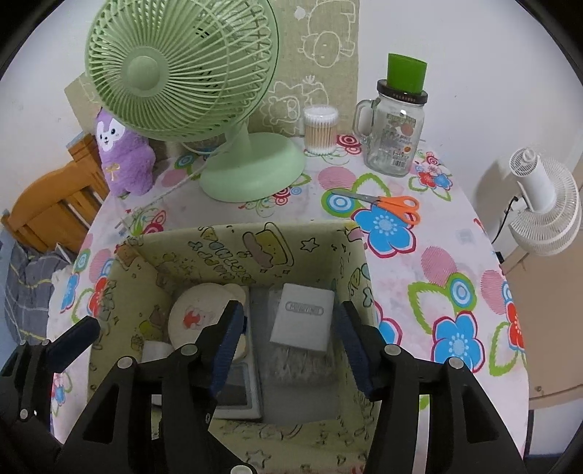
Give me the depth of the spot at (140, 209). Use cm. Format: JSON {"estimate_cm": 32.6}
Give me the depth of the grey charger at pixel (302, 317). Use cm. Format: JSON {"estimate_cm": 15.0}
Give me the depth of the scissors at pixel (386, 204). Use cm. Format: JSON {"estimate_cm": 28.2}
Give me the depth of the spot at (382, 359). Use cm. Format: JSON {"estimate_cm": 7.2}
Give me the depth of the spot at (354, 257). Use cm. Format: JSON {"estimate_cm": 13.6}
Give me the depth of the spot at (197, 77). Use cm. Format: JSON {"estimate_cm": 12.8}
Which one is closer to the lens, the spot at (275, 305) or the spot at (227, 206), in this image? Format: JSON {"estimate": "spot at (275, 305)"}
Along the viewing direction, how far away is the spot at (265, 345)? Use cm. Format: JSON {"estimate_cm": 18.4}
